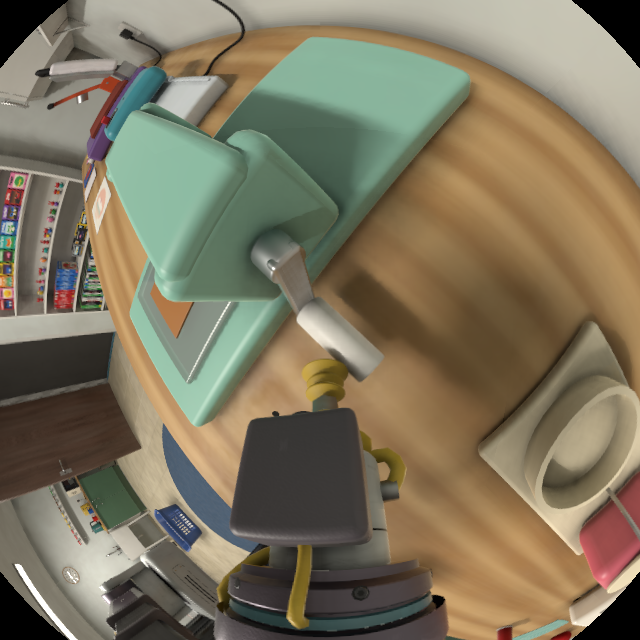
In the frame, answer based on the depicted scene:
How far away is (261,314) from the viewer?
0.15 metres

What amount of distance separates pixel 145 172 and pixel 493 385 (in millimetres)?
222

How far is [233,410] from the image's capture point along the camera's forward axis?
0.21 m

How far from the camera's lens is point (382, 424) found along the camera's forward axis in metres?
0.16

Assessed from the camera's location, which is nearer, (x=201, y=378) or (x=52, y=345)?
(x=201, y=378)

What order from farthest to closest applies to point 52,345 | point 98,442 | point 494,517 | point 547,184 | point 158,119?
point 98,442 > point 52,345 > point 494,517 > point 547,184 > point 158,119

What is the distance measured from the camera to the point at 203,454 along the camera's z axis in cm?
24.0

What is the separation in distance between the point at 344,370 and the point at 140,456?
3.33 meters

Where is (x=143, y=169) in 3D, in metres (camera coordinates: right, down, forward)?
(-0.079, -0.067, 0.075)

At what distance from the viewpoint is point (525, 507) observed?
109mm

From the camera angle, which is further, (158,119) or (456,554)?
(456,554)

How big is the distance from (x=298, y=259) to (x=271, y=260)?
1.1 cm

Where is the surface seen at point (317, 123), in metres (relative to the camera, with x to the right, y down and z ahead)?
(-0.002, -0.134, 0.130)

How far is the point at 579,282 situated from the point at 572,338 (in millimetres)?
38

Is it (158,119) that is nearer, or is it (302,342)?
(158,119)

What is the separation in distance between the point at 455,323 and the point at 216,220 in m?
0.14

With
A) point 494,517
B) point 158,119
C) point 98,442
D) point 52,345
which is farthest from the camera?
point 98,442

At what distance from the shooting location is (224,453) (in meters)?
0.22

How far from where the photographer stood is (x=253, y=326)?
15.8cm

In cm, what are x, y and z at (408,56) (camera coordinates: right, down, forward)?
(6.6, -19.8, 9.8)

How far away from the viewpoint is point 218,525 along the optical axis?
1.58 metres

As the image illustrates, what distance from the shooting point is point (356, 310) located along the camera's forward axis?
161mm

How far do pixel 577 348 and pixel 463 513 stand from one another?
15.3cm
